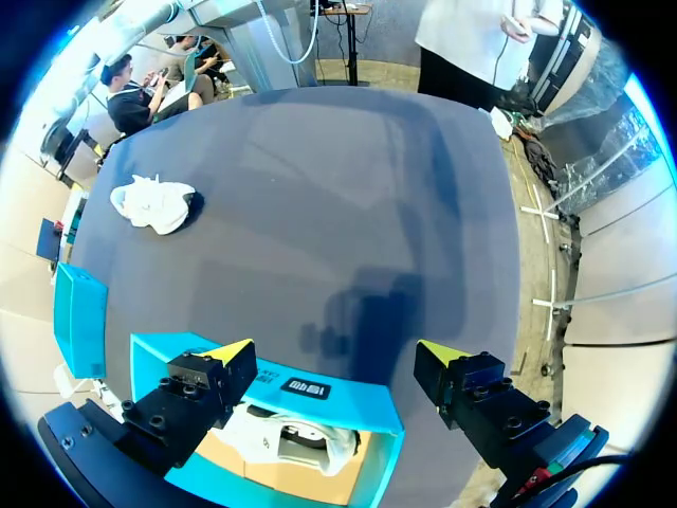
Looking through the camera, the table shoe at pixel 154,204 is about 33.3 centimeters away.
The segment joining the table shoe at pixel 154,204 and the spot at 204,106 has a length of 44.2 centimeters.
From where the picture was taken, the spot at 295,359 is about 31.7 centimeters away.
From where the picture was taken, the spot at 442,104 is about 41.9 centimeters away.
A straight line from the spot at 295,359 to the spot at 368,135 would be 43.4 centimeters long.
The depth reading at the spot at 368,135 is 40.5 centimeters.
